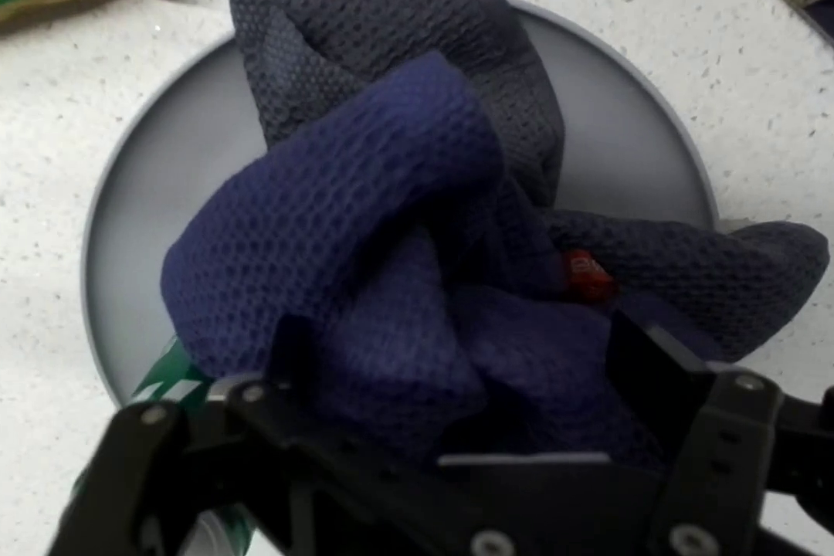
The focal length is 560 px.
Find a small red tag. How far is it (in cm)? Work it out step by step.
Pixel: (588, 276)
Endpoints: (566, 277), (613, 276)
Size in the image = sqrt((613 - 566)^2 + (277 - 276)^2) = 47 px
Real size ≈ 1.8 cm
Depth = focal length * real size / size in the image = 560 * 1.8 / 47 = 21.4 cm
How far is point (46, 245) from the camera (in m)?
0.24
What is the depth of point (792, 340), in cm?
25.9
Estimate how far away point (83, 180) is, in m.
0.23
